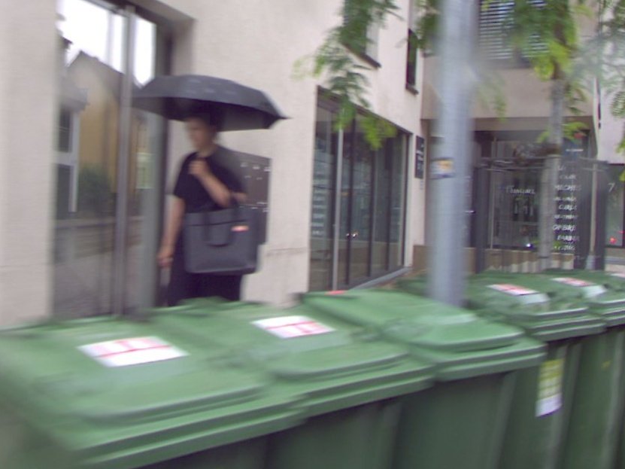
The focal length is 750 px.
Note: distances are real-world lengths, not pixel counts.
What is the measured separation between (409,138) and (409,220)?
1.54 meters

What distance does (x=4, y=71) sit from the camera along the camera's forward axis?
4374 mm

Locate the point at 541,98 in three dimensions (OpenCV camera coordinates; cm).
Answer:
(412, -244, 1471)

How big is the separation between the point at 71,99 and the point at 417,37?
12.1ft

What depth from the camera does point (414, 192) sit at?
1501cm

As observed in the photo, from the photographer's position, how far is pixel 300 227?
30.5ft

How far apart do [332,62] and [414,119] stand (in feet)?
32.3

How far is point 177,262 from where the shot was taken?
4.69 metres

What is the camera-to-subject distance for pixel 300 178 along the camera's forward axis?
927 centimetres

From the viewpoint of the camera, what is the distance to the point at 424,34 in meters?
5.76

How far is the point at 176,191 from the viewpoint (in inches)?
191

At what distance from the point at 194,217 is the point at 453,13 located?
210cm

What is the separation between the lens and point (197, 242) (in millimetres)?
4494

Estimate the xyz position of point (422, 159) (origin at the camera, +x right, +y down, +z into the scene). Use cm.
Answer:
(213, -145, 1556)

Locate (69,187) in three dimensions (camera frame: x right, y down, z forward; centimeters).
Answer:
(-253, -48, 750)

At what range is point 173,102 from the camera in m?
4.80
